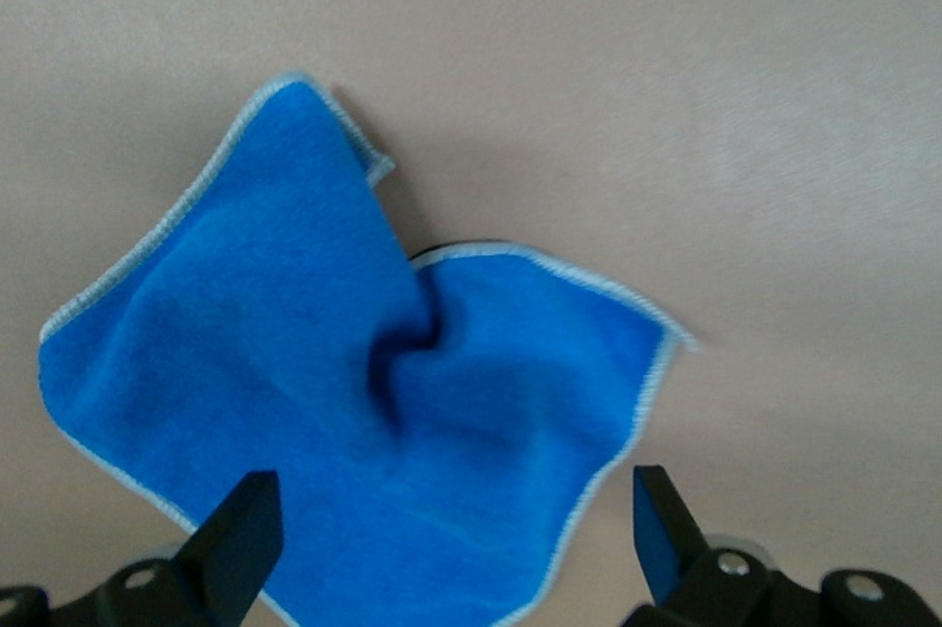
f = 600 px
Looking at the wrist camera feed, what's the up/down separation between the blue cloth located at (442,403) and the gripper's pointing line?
up by 0.2 inches
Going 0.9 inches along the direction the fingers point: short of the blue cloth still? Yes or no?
yes
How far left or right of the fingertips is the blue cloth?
left by 0.3 inches
